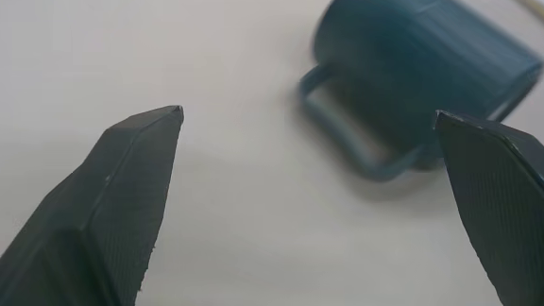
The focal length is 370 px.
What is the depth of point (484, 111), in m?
0.162
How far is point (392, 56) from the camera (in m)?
0.182
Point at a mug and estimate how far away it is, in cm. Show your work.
Pixel: (402, 52)
Endpoints: (352, 158), (461, 3)
Span in the image = √((461 - 352)² + (158 - 3)²) = 189 px
Actual span ≈ 9.8 cm
Depth = focal length · actual span / span in the image = 370 · 9.8 / 189 = 19.2 cm
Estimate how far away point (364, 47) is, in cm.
19.1
